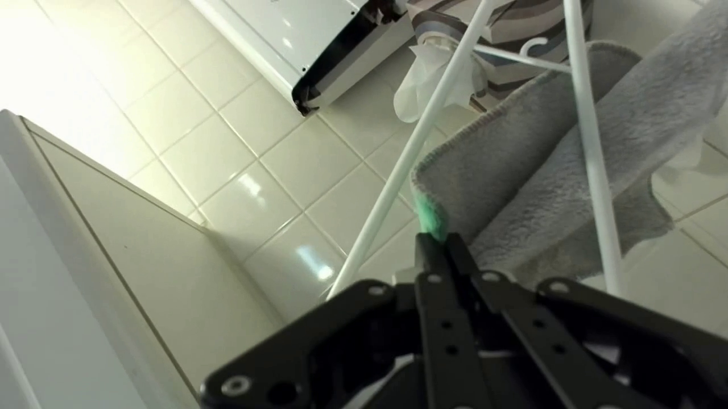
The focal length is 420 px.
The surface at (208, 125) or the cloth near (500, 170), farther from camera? Comparing the surface at (208, 125) with the cloth near (500, 170), the object at greater depth is the surface at (208, 125).
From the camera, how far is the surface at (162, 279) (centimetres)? Along the camera's viewing axis, the surface at (162, 279) is 31.9cm out.
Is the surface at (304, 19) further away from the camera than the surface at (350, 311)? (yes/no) Yes
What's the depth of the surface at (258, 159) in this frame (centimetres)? Looking through the camera, the surface at (258, 159) is about 61.3cm away.
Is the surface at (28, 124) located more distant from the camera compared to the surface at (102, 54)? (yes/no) No
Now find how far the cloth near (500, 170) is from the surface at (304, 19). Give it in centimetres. Going straight from the surface at (304, 19) to the cloth near (500, 170) covers 44.3cm.
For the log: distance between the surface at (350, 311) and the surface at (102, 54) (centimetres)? The estimated distance from the surface at (102, 54) to the surface at (350, 311) is 80.2cm.
